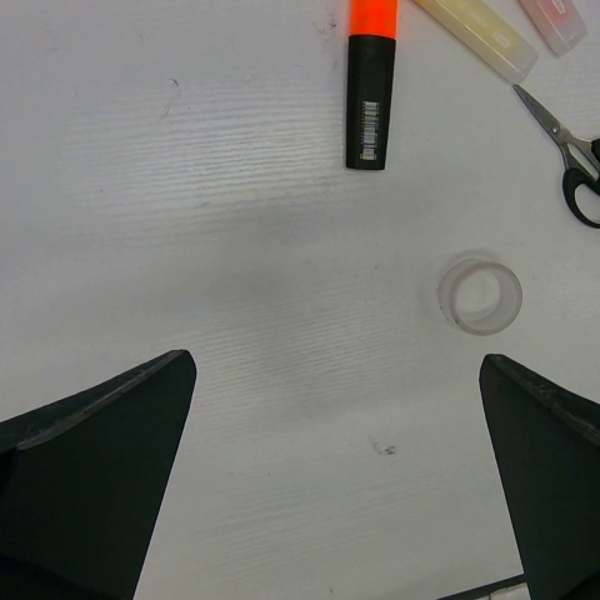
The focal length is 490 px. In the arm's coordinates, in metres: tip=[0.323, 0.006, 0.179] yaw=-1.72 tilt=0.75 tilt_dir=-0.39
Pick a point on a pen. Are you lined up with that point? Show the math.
Pen: pixel (373, 30)
Spot straight below the gripper: (290, 293)
Gap right in the image ~ 0.045 m
Gap up in the image ~ 0.149 m
Image right, in the arm's axes = (cos(yaw), sin(yaw)) = (cos(-1.72), sin(-1.72)) = (-0.149, -0.989)
Image up, in the arm's axes = (-sin(yaw), cos(yaw)) = (0.989, -0.149)
Move = gap right * image right + gap up * image up = 0.045 * (-0.149, -0.989) + 0.149 * (0.989, -0.149) = (0.141, -0.067) m
Goal = tip + move = (0.323, 0.006) + (0.141, -0.067) = (0.464, -0.061) m
Distance to move = sqrt(0.141**2 + (-0.067)**2) = 0.156 m
Lined up (within 0.02 m)? 0.156 >= 0.02, so no
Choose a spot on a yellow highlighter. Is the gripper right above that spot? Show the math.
Yellow highlighter: pixel (469, 19)
Spot straight below the gripper: (290, 293)
Gap right in the image ~ 0.104 m
Gap up in the image ~ 0.162 m
Image right, in the arm's axes = (cos(yaw), sin(yaw)) = (cos(-1.72), sin(-1.72)) = (-0.149, -0.989)
Image up, in the arm's axes = (-sin(yaw), cos(yaw)) = (0.989, -0.149)
Move = gap right * image right + gap up * image up = 0.104 * (-0.149, -0.989) + 0.162 * (0.989, -0.149) = (0.145, -0.127) m
Goal = tip + move = (0.323, 0.006) + (0.145, -0.127) = (0.468, -0.121) m
Distance to move = sqrt(0.145**2 + (-0.127)**2) = 0.193 m
Lined up (within 0.02 m)? 0.193 >= 0.02, so no
